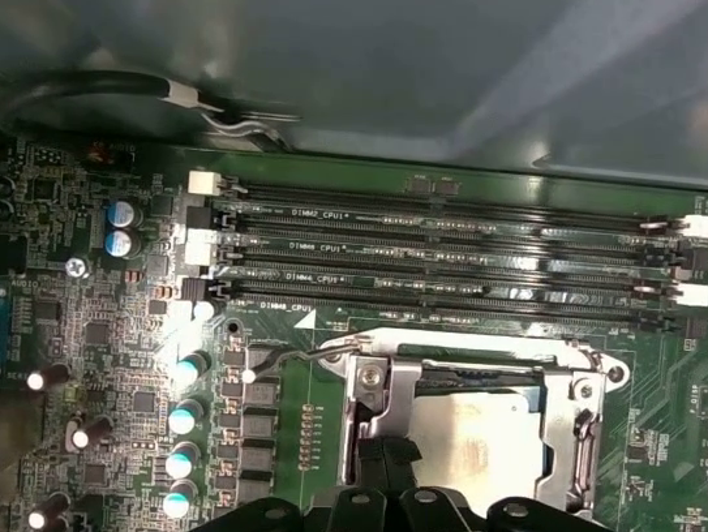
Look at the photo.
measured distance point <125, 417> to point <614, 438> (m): 0.16
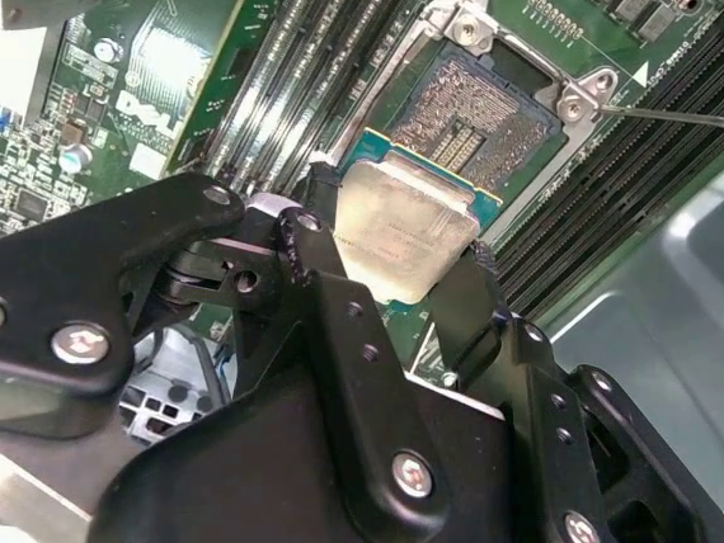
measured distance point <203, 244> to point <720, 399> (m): 0.16
